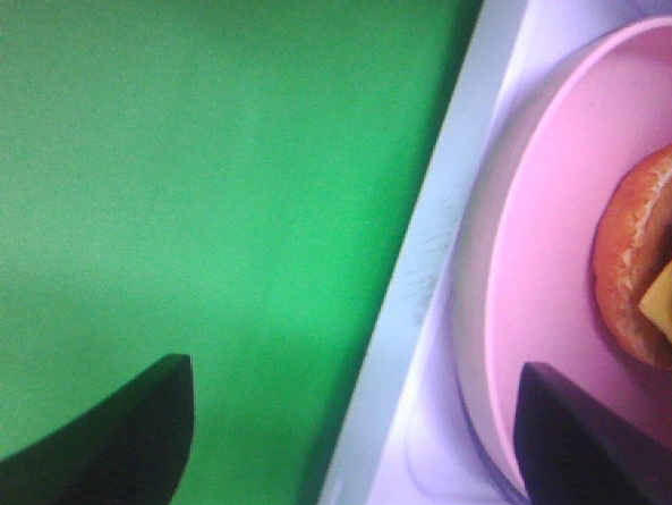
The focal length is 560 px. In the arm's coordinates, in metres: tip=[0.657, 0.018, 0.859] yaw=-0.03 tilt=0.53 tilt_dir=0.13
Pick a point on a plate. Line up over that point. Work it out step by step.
Plate: pixel (643, 90)
Going straight down, the gripper lands at: (208, 263)
Gap right in the image ~ 0.171 m
Gap up in the image ~ 0.063 m
Image right, in the arm's axes = (cos(yaw), sin(yaw)) = (cos(-0.03), sin(-0.03)) = (1.000, -0.030)
Image up, in the arm's axes = (-sin(yaw), cos(yaw)) = (0.030, 1.000)
Move = gap right * image right + gap up * image up = 0.171 * (1.000, -0.030) + 0.063 * (0.030, 1.000) = (0.173, 0.058) m
Goal = tip + move = (0.657, 0.018) + (0.173, 0.058) = (0.830, 0.076) m
Distance to move = sqrt(0.173**2 + 0.058**2) = 0.182 m
Lined up before moving (within 0.02 m)? 0.182 >= 0.02, so no
